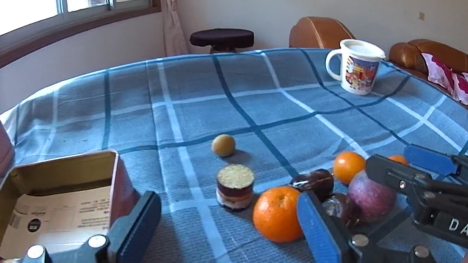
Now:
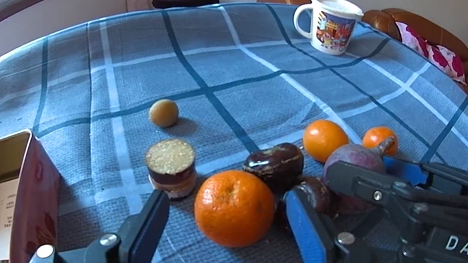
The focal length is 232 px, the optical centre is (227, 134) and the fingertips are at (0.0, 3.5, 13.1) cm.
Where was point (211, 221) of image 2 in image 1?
[266, 223]
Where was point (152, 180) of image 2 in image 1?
[220, 194]
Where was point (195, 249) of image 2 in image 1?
[253, 245]
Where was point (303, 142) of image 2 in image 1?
[334, 169]
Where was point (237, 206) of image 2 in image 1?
[286, 211]
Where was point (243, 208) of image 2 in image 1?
[290, 213]
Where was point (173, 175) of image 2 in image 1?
[239, 189]
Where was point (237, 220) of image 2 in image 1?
[285, 222]
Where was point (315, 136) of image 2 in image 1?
[343, 164]
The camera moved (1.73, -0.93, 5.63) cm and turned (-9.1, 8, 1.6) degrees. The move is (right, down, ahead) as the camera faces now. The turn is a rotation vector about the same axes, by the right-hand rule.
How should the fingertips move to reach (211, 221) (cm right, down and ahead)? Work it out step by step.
In image 1: (266, 223)
Lens distortion: too large to triangulate
Depth ≈ 11.8 cm
Right of the camera ≈ -0.9 cm
Down from the camera ≈ 4.7 cm
Offset = (right, down, depth) − fingertips = (-0.9, 4.7, 11.8) − (0.0, 3.5, 13.1) = (-0.9, 1.2, -1.3) cm
Is that point where the fingertips would close? yes
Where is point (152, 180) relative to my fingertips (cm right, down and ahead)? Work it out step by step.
In image 1: (220, 194)
Lens distortion: too large to triangulate
Depth ≈ 14.8 cm
Right of the camera ≈ -5.1 cm
Down from the camera ≈ 3.1 cm
Offset = (right, down, depth) − fingertips = (-5.1, 3.1, 14.8) − (0.0, 3.5, 13.1) = (-5.1, -0.4, 1.7) cm
Is that point where the fingertips would close? no
